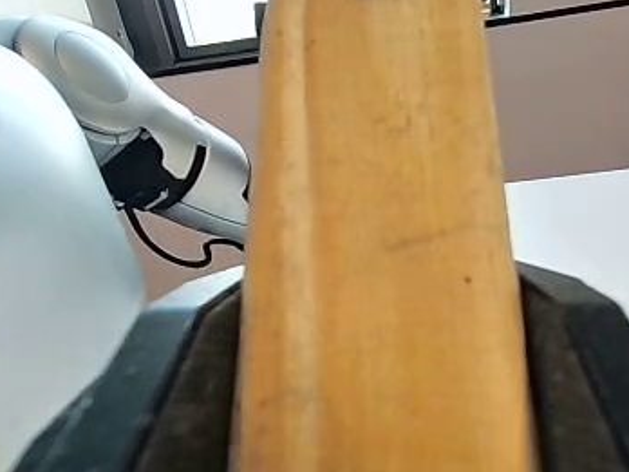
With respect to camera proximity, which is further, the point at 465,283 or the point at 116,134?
the point at 116,134

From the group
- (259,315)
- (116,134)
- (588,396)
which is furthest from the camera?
(116,134)

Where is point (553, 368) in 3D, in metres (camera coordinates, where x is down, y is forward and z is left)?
(0.017, 0.065, -0.030)

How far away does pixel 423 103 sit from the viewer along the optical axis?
87mm

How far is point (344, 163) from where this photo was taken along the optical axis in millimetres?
85

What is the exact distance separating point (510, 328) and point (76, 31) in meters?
0.35

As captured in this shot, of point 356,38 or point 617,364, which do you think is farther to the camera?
point 356,38

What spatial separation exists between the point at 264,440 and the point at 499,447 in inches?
1.16

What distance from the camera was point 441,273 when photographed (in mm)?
75

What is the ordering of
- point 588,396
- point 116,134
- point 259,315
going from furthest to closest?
point 116,134
point 259,315
point 588,396

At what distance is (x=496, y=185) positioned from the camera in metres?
0.08

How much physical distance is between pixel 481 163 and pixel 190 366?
50 millimetres

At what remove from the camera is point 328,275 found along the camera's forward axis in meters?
0.08

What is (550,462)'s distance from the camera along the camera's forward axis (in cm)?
6.4

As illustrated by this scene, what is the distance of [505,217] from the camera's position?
0.08 m

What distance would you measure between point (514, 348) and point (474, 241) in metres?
0.02

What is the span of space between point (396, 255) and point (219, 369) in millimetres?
28

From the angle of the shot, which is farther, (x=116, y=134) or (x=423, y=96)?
(x=116, y=134)

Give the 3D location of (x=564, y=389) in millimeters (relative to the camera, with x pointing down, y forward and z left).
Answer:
(18, 62, -30)

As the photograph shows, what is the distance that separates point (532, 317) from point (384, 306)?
21mm

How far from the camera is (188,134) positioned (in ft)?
1.33

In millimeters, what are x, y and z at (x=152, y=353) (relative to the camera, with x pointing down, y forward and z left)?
(14, 69, 19)

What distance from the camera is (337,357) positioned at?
0.07 metres
